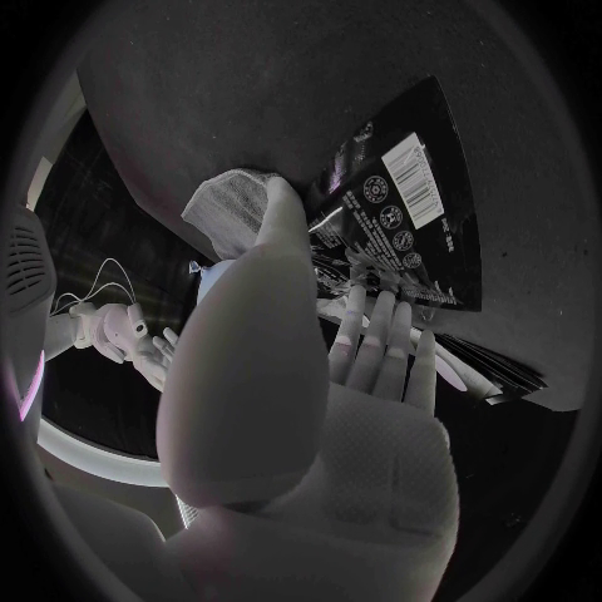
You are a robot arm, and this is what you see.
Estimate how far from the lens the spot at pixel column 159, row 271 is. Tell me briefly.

Roughly 0.96 m.

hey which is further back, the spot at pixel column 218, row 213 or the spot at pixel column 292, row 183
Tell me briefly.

The spot at pixel column 218, row 213, it's more distant.

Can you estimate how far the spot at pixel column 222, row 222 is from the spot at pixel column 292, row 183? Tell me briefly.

0.14 m

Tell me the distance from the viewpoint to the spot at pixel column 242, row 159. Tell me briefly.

That's 0.10 m.

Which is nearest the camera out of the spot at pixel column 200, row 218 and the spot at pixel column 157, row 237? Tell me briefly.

the spot at pixel column 200, row 218

